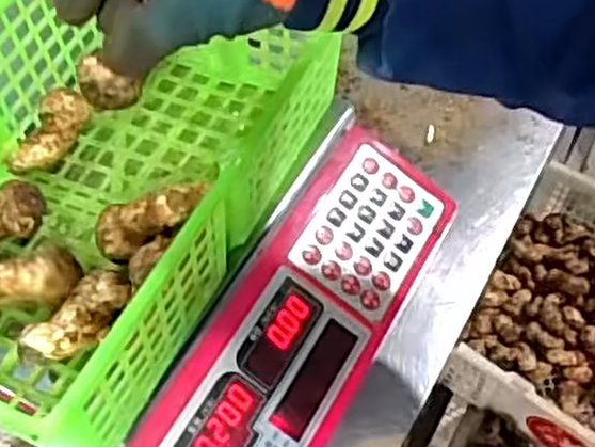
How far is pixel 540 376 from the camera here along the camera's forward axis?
115.2 centimetres

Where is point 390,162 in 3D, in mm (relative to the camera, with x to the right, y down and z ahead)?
(70, -45, 609)

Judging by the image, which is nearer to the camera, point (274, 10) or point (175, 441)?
point (274, 10)

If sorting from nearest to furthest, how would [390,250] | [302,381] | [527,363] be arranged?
[302,381] < [390,250] < [527,363]

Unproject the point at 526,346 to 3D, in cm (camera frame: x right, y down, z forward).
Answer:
(32.8, 17.7, 116.9)

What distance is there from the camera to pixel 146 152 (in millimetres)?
560

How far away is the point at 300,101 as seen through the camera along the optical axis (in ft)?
1.658

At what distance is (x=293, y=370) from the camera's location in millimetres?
518

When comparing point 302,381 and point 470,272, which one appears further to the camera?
point 470,272

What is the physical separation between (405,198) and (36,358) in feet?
0.955

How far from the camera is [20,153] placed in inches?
20.81

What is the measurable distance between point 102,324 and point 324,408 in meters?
0.156

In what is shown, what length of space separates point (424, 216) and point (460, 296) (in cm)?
6.8

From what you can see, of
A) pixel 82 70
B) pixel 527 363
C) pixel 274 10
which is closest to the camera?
pixel 274 10

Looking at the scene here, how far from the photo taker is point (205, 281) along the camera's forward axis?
0.461 metres

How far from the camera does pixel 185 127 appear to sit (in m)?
0.570

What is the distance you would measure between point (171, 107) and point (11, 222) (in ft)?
0.489

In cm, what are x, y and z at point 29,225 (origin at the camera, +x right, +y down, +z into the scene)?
(-17.0, 0.1, 49.9)

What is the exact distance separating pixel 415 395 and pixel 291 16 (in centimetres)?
31.4

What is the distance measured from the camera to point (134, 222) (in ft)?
1.543

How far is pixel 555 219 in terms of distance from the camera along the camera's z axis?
1244 mm

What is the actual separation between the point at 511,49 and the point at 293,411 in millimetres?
266
